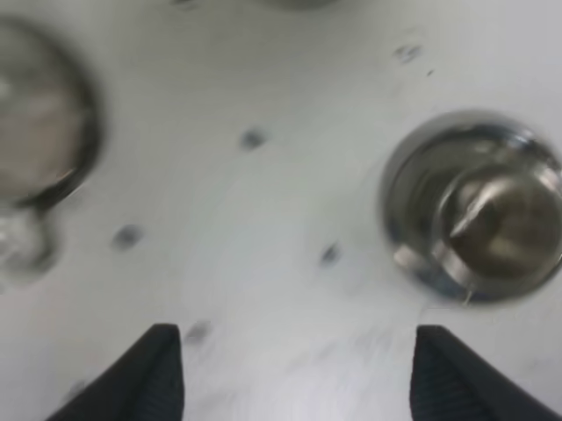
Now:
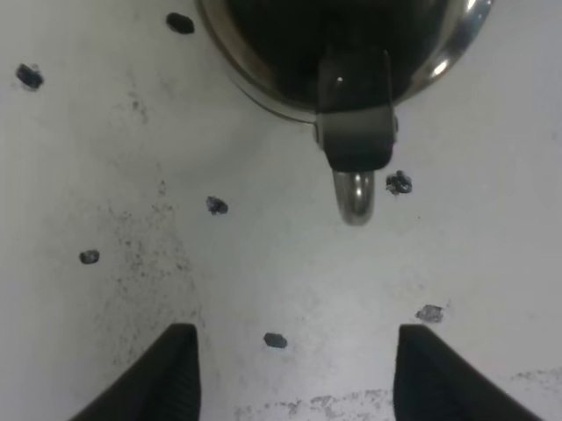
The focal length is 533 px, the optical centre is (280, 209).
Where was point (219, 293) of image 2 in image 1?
[13, 369]
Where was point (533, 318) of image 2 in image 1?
[278, 314]
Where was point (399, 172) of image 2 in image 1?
[128, 224]
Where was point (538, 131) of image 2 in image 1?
[223, 162]
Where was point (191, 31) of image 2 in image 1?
out of view
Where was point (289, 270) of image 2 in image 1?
[65, 332]
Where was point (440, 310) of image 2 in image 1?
[201, 329]
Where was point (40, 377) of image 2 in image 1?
out of view
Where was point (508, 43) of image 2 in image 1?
[175, 103]
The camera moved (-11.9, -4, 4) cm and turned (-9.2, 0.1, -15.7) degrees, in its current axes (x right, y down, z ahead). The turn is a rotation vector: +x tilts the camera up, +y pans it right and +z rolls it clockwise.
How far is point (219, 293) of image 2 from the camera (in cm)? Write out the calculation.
Same point in image 1: (13, 369)
Lens distortion: small
With the camera's turn undone = (13, 369) rotated by (9.2, -0.1, 15.7) degrees = (-3, 205)
Disparity in x = -3 - 219 = -222 px
Pixels from centre = -3 - 280 = -283 px
Depth = (focal length * move right - pixels from centre * move ahead) / disparity = (533 * (-11.9) - (-283) * 4) / (-222) = (-6342.7 - (-1132)) / (-222) = -5210.7 / (-222) = 23.5 cm
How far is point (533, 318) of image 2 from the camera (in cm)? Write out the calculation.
Same point in image 1: (278, 314)
Lens distortion: small
With the camera's turn undone = (278, 314) rotated by (9.2, -0.1, 15.7) degrees = (261, 224)
Disparity in x = 261 - 533 = -272 px
Pixels from centre = 261 - 280 = -19 px
Depth = (focal length * move right - pixels from centre * move ahead) / disparity = (533 * (-11.9) - (-19) * 4) / (-272) = (-6342.7 - (-76)) / (-272) = -6266.7 / (-272) = 23.0 cm
